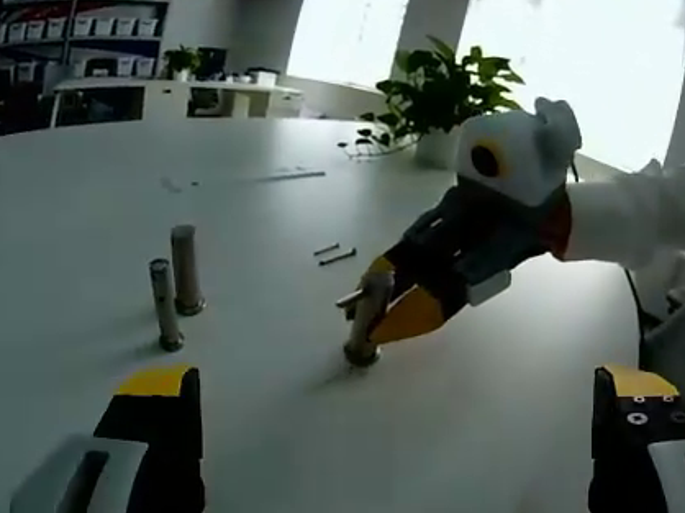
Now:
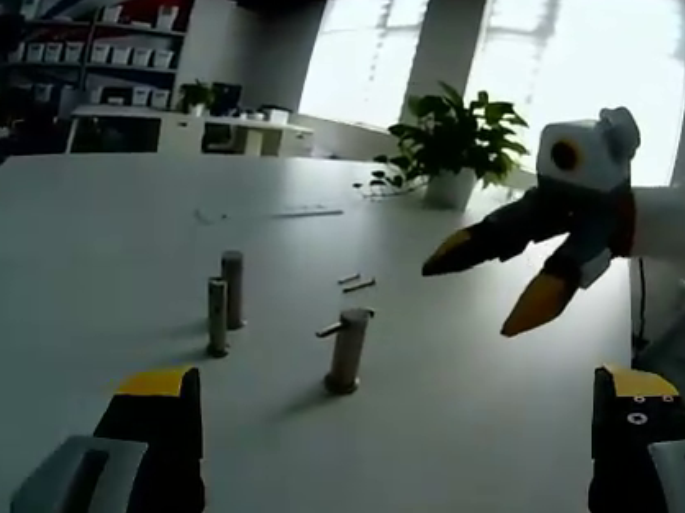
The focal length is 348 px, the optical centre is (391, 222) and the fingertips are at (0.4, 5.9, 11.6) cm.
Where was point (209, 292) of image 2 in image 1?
[152, 277]
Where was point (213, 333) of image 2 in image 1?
[163, 324]
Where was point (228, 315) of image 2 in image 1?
[178, 301]
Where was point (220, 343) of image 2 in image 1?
[172, 334]
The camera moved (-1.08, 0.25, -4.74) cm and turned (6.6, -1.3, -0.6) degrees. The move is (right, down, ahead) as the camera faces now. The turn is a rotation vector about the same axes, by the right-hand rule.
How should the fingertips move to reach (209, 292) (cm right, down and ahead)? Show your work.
Match in image 1: (152, 277)
Lens distortion: too large to triangulate
Depth ≈ 21.3 cm
Right of the camera ≈ -12.6 cm
Down from the camera ≈ 4.9 cm
Offset = (right, down, depth) − fingertips = (-12.6, 4.9, 21.3) − (0.4, 5.9, 11.6) = (-13.0, -1.0, 9.7) cm
Would the fingertips close on that exact spot? no
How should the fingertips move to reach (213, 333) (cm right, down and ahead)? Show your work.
Match in image 1: (163, 324)
Lens distortion: too large to triangulate
Depth ≈ 22.2 cm
Right of the camera ≈ -13.0 cm
Down from the camera ≈ 8.2 cm
Offset = (right, down, depth) − fingertips = (-13.0, 8.2, 22.2) − (0.4, 5.9, 11.6) = (-13.4, 2.3, 10.6) cm
Would the fingertips close on that exact spot? no
